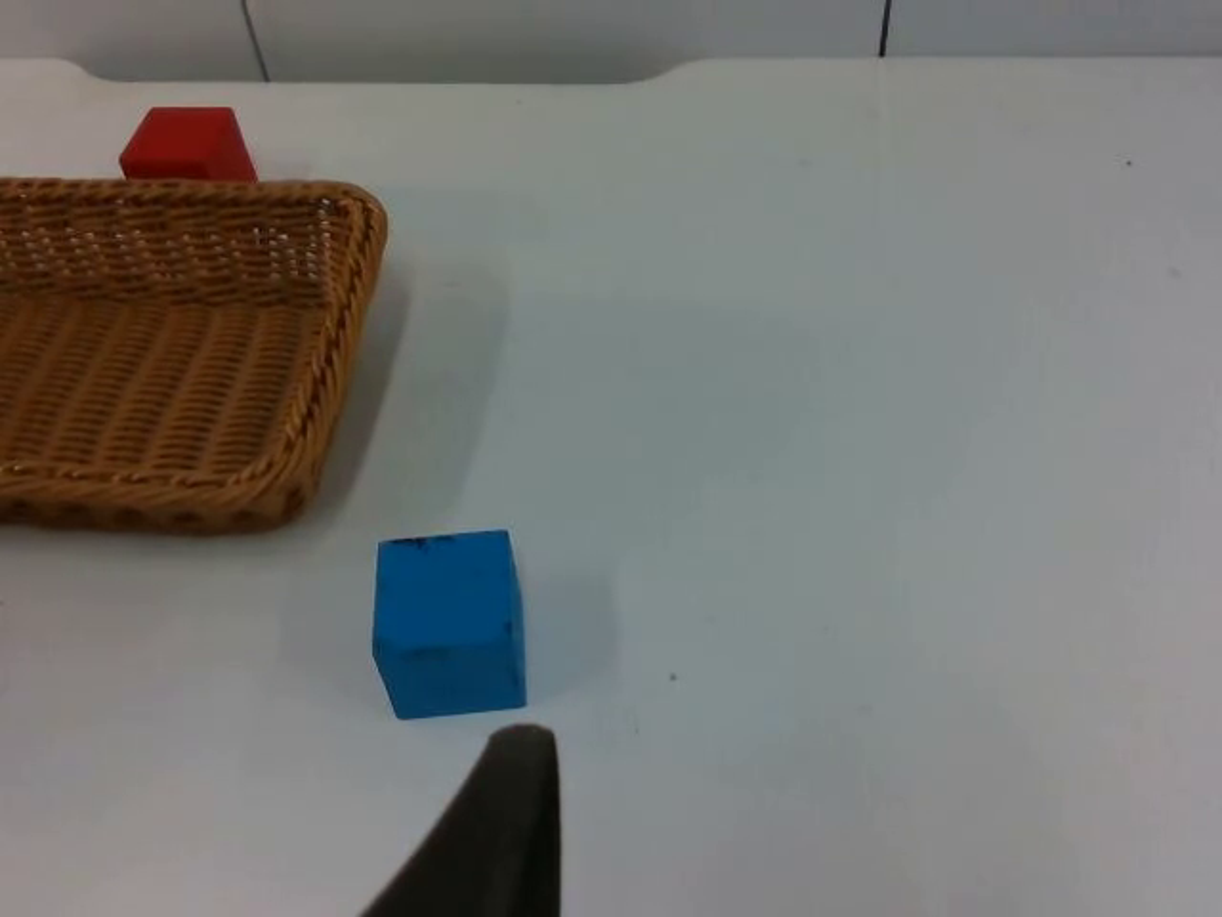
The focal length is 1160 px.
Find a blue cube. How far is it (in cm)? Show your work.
Location: (447, 600)
Opposite edges: (438, 537), (455, 712)
Size in pixels = √((455 - 438)² + (712 - 537)²) = 176 px
Actual size ≈ 6.5 cm
Depth = focal length × actual size / size in pixels = 1160 × 6.5 / 176 = 42.8 cm
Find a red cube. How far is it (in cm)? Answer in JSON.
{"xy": [176, 142], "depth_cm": 62.2}
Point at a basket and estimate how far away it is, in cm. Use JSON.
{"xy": [180, 316], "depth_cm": 58.1}
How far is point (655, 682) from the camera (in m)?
0.439
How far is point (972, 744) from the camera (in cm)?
41.4
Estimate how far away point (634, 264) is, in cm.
60.6
